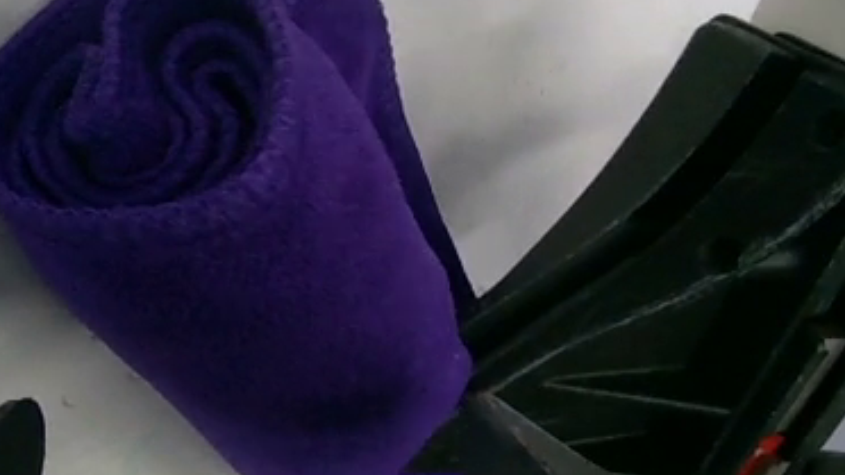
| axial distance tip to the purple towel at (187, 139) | 36 mm |
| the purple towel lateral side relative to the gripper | left |
